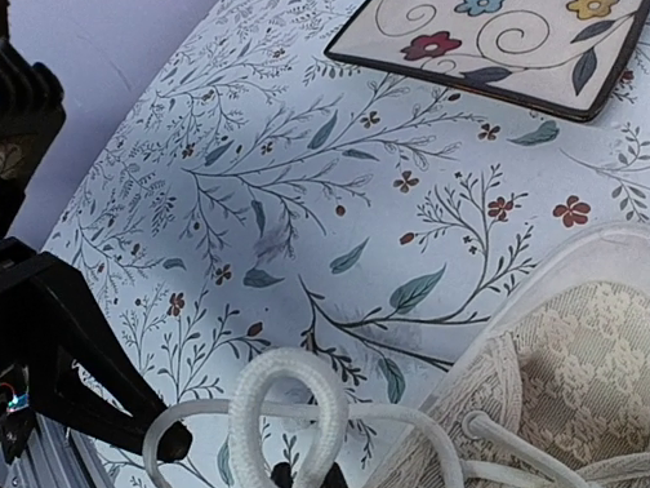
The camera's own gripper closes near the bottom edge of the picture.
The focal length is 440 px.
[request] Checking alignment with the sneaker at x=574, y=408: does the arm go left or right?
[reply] Confirmed: right.
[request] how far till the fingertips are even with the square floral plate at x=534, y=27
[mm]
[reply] About 192 mm, forward only.
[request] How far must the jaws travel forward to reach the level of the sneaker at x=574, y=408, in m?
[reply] 0.021 m in the pointing direction.
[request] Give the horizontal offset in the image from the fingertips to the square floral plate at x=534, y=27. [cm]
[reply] I'd say 14.0 cm right.
